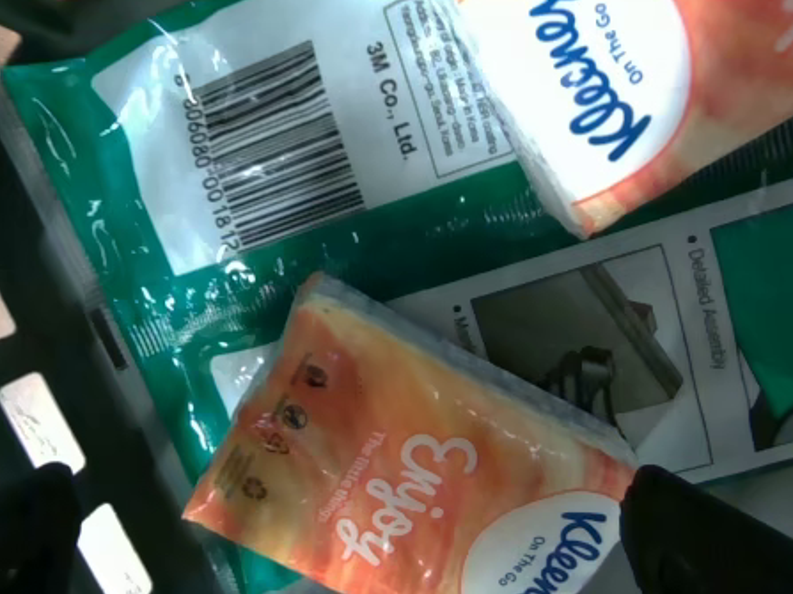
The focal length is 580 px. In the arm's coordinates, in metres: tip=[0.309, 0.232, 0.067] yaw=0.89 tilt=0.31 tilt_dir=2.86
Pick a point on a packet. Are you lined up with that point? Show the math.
Packet: pixel (421, 481)
Going straight down, the gripper lands at: (345, 470)
Offset right in the image ≈ 0.013 m
Offset up in the image ≈ -0.001 m
Image right, in the arm's axes = (cos(yaw), sin(yaw)) = (cos(0.89), sin(0.89)) = (0.629, 0.777)
Image up, in the arm's axes = (-sin(yaw), cos(yaw)) = (-0.777, 0.629)
Move = offset right · image right + offset up · image up = 0.013 · (0.629, 0.777) + (-0.001) · (-0.777, 0.629) = (0.009, 0.009) m
New position = tip + move = (0.309, 0.232) + (0.009, 0.009) = (0.318, 0.241) m
Length of the move = √(0.009² + 0.009²) = 0.013 m
Lined up (within 0.02 m)? 0.013 < 0.02, so yes
